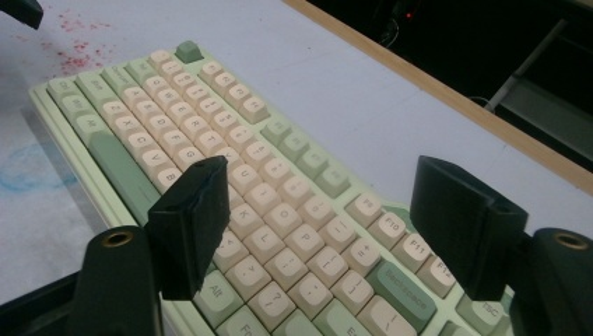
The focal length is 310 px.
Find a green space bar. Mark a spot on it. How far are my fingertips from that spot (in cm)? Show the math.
Where the fingertips would meet: at (320, 185), depth ≈ 11.2 cm
Green space bar: at (130, 182), depth ≈ 17.7 cm
Ahead = object depth − fingertip depth = 17.7 − 11.2 = 6.5 cm
Right of the fingertips ≈ -10.5 cm
Down from the fingertips ≈ 0.2 cm
Total distance = √(ahead² + right² + down²) = √(6.5² + (-10.5)² + 0.2²) = 12.4 cm
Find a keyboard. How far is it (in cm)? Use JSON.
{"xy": [326, 269], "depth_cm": 16.4}
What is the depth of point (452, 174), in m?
0.085
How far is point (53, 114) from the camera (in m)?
0.207
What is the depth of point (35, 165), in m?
0.202
